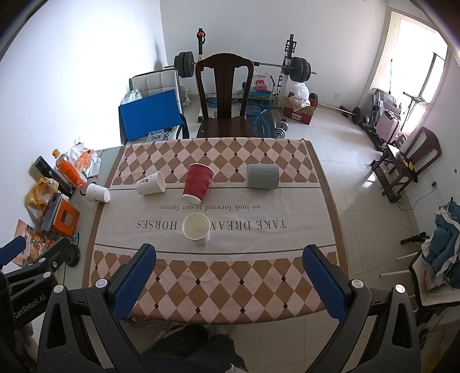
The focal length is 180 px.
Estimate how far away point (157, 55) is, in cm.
146.1
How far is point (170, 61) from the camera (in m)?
1.763
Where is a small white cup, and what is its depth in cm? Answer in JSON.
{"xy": [98, 193], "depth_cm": 53.7}
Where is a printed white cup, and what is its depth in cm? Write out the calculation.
Location: (151, 183)
Edge pixels: (149, 175), (152, 194)
Size in pixels = sqrt((152 - 149)^2 + (194 - 175)^2) = 19 px
True size: about 6.4 cm
Depth = focal length * true size / size in pixels = 180 * 6.4 / 19 = 60.6 cm
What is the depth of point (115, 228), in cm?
52.8
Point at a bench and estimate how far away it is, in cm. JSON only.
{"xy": [258, 286], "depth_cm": 44.9}
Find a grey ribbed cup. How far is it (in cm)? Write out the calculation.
Location: (263, 176)
Edge pixels: (246, 176), (279, 176)
Size in pixels = 279 - 246 = 33 px
True size: about 10.6 cm
Depth = focal length * true size / size in pixels = 180 * 10.6 / 33 = 57.8 cm
